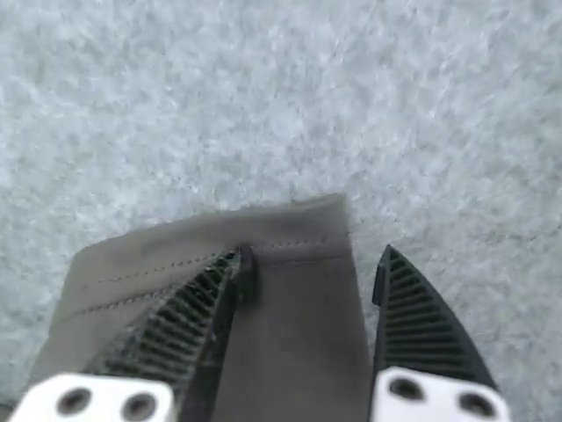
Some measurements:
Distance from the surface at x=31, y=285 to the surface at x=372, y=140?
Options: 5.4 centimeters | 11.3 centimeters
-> 11.3 centimeters
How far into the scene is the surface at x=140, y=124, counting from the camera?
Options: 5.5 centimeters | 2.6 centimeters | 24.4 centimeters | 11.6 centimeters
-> 11.6 centimeters
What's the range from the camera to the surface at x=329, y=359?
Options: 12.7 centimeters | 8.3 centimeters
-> 12.7 centimeters
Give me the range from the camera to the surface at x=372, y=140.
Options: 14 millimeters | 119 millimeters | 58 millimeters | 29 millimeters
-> 119 millimeters
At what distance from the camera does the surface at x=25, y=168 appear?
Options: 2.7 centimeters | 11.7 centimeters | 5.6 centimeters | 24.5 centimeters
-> 11.7 centimeters
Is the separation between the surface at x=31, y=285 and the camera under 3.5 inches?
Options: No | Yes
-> No
